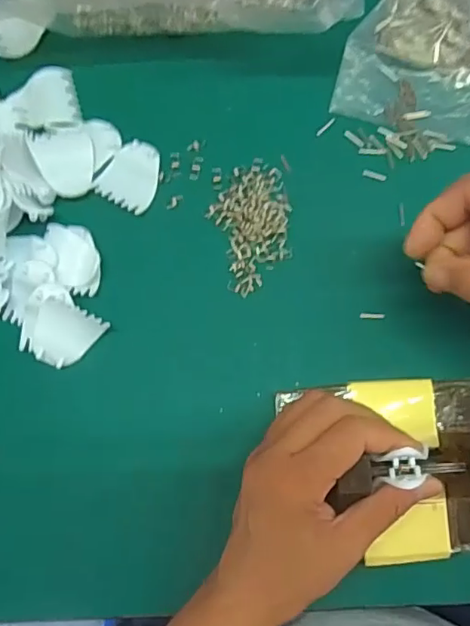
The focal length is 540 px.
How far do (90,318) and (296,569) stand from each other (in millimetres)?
189

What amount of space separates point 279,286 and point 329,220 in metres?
0.055

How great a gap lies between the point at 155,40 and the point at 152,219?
0.434 ft

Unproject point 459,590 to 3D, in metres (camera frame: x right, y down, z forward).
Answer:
(0.164, 0.203, 0.379)

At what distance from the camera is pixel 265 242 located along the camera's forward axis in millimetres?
360

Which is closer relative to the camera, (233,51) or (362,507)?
(362,507)

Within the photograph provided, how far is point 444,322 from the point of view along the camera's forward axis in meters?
0.344

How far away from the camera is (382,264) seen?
0.358 metres

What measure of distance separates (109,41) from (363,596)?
1.435 feet

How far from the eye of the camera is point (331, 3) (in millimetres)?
323

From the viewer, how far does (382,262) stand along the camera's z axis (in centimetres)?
35.8

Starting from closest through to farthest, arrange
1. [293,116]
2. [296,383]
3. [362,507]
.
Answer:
[362,507], [296,383], [293,116]

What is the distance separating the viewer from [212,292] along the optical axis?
1.168 feet

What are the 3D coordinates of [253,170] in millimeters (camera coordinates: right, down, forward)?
(13, -94, 372)

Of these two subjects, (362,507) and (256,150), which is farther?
(256,150)

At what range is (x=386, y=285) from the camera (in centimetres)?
35.5

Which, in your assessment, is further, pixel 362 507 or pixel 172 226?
pixel 172 226

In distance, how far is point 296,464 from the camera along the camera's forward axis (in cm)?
26.2

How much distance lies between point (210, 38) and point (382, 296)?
217 mm

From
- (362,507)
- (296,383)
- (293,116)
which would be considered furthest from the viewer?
(293,116)

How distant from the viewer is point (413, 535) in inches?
12.31

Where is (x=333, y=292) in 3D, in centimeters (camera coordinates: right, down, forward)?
(6.5, -1.3, 35.7)

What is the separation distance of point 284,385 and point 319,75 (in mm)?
211
